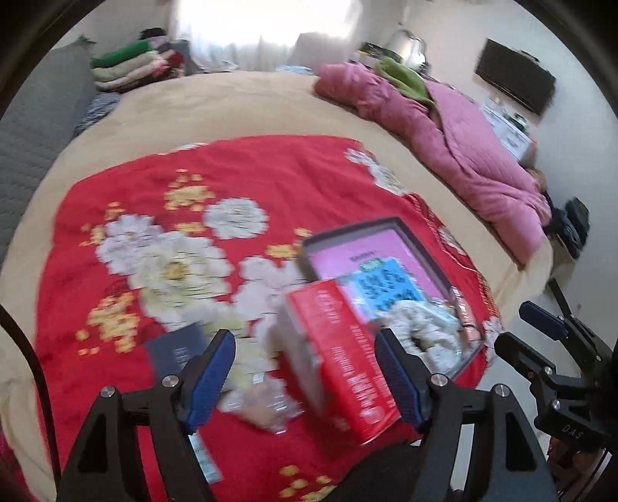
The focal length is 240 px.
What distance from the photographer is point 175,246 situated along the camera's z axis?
0.351 m

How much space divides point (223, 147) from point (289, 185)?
0.211 meters

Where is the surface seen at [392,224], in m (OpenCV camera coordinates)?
(0.173, -0.091, 0.452)

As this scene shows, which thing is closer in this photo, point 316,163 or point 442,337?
point 442,337

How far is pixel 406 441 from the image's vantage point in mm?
267

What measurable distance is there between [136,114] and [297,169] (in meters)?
0.835

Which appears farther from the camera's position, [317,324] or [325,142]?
[325,142]

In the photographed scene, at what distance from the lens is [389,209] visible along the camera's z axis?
0.490m

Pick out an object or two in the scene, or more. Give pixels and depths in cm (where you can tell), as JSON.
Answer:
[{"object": "red floral blanket", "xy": [193, 185], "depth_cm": 43.2}, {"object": "clear plastic packet", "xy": [263, 402]}, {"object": "red box", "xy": [340, 359], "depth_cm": 22.0}]

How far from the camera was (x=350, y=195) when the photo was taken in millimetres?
490

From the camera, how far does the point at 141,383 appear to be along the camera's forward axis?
0.744 feet

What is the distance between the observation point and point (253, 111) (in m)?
0.713

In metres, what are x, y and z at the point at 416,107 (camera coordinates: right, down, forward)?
(0.441, -0.651, 0.710)

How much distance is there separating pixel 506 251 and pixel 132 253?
3.095ft

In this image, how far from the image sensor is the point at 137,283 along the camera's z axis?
0.304 m

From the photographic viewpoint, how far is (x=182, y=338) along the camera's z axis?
0.742 ft

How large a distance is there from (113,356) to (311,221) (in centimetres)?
40.2

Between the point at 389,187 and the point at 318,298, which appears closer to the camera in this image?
the point at 318,298
